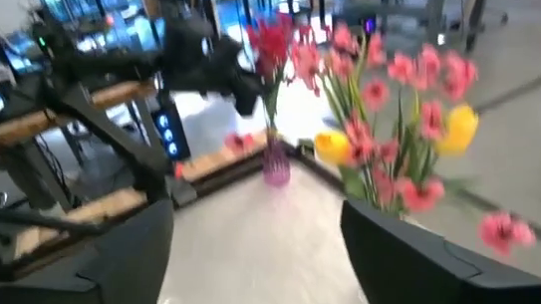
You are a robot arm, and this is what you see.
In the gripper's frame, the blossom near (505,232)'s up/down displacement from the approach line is 7.8 centimeters down.
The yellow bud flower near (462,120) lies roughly 28.5 centimeters from the fingertips.
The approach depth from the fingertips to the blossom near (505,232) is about 11.1 centimeters.
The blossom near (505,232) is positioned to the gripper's right.
